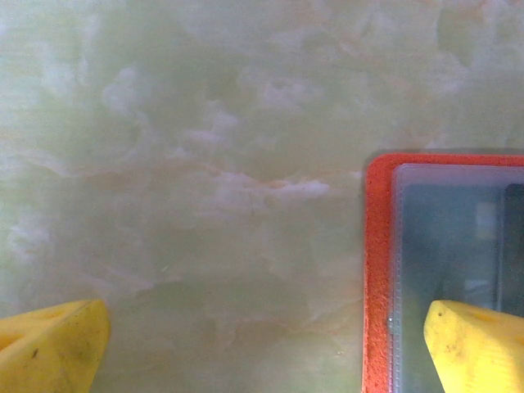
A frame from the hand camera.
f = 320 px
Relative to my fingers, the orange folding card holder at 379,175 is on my right.
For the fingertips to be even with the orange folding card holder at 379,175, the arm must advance 2.5 centimeters.
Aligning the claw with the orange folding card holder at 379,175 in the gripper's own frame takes 3.6 centimeters to the right and 2.8 centimeters up.
